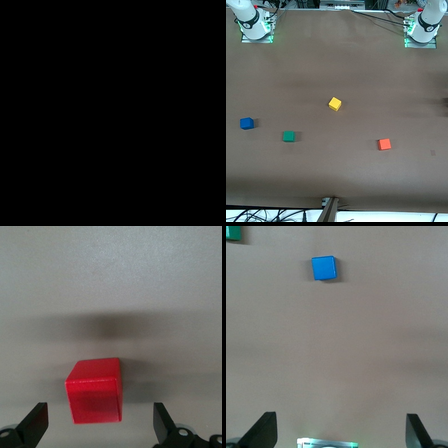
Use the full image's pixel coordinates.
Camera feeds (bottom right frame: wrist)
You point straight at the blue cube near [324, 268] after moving six centimetres to the left and eighteen centimetres up.
